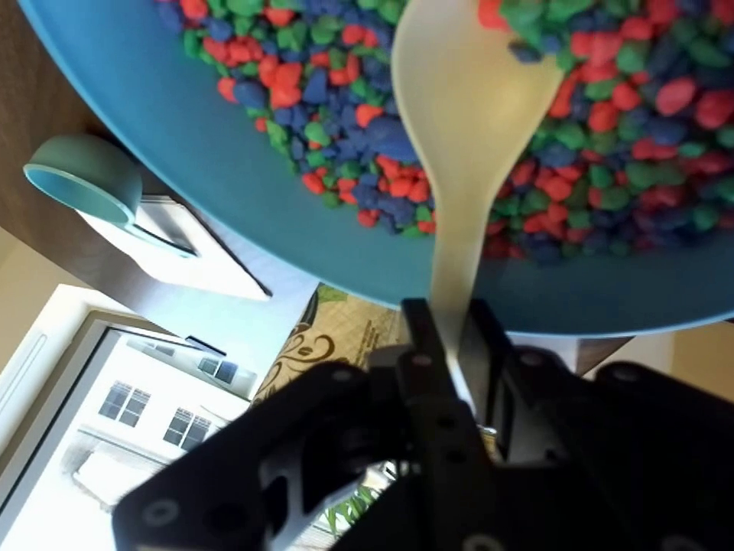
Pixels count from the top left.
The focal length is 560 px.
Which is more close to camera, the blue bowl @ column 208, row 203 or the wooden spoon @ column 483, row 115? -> The wooden spoon
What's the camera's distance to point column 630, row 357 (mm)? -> About 300 mm
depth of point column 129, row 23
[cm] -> About 14 cm
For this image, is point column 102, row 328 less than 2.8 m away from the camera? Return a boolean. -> True
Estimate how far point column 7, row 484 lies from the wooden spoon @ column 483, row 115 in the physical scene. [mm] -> About 1626 mm
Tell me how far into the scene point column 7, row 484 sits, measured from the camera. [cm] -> About 135 cm
